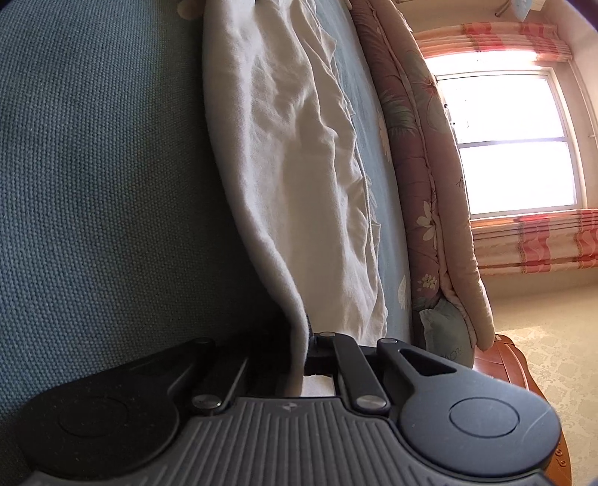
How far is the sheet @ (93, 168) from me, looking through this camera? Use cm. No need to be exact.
6 cm
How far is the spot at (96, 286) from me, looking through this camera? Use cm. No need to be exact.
7 cm
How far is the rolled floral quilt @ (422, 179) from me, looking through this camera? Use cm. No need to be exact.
76 cm
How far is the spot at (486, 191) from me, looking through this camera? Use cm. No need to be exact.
202 cm
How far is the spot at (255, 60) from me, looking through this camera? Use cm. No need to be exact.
12 cm
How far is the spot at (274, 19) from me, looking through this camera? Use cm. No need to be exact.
14 cm
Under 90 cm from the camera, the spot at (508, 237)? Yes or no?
no
